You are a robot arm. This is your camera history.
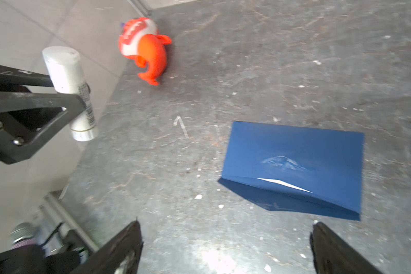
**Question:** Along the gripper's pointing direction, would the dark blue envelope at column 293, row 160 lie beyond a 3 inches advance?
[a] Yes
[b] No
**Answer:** a

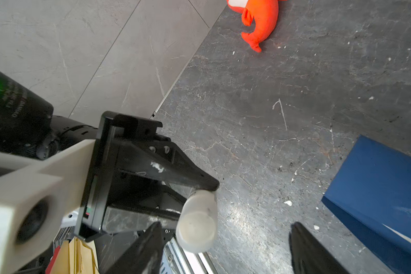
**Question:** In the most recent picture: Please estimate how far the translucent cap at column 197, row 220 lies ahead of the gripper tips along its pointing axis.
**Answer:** 0.4 inches

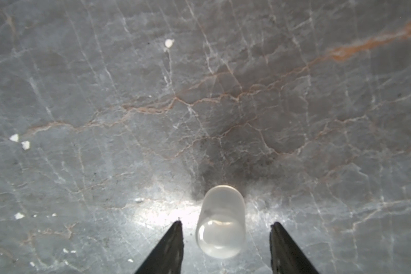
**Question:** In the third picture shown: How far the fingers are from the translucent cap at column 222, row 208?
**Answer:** 0.7 inches

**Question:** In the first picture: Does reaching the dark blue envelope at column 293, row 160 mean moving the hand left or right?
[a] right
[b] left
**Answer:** a

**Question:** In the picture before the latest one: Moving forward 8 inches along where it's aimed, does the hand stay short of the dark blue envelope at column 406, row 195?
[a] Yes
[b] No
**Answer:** b

